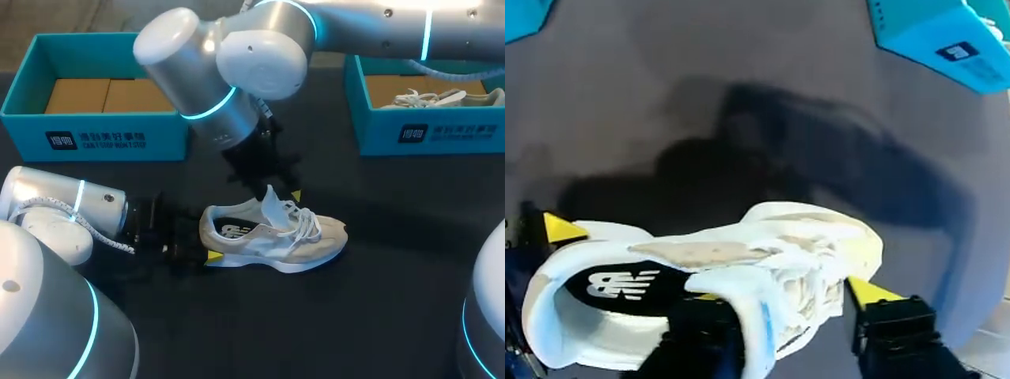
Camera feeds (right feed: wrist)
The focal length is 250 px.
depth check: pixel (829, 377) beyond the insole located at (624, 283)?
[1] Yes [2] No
[1] Yes
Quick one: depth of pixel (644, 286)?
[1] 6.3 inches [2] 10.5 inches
[1] 6.3 inches
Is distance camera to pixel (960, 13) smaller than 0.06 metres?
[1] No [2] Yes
[1] No
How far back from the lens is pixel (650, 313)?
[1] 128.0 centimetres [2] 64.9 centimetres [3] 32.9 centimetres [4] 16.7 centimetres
[4] 16.7 centimetres
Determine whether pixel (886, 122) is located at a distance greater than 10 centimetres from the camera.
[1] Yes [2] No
[1] Yes
